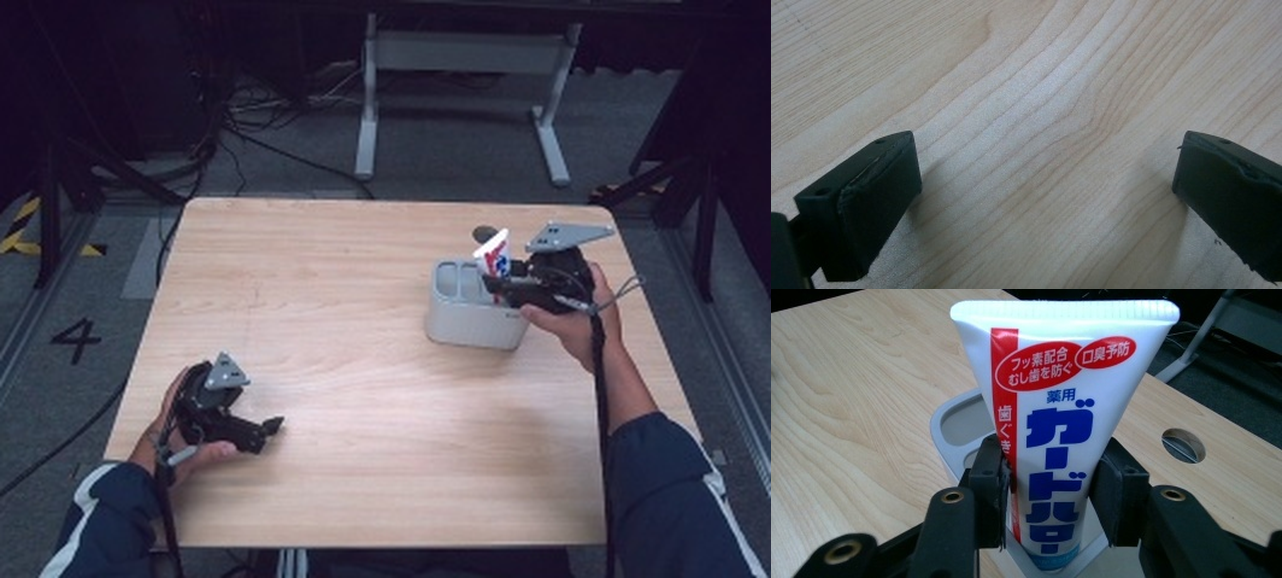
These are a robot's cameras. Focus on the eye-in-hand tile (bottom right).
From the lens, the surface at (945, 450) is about 5.4 inches away.
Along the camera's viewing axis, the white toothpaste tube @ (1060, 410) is 2.8 inches out.
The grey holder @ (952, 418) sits 6.3 inches from the camera.
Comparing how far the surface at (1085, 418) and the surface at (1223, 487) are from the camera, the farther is the surface at (1223, 487).
